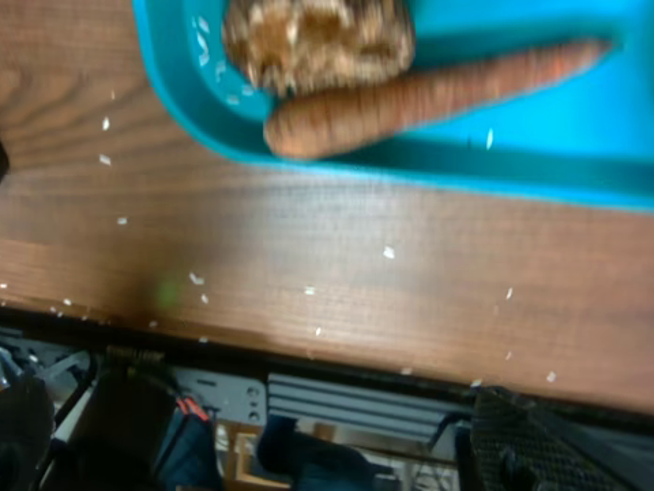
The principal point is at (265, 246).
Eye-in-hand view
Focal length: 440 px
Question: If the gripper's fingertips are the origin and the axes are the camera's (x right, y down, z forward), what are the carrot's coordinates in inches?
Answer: (1.0, -3.2, 2.9)

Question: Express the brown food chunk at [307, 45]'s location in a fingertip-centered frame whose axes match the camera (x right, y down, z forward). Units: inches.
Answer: (0.6, -4.1, 2.4)

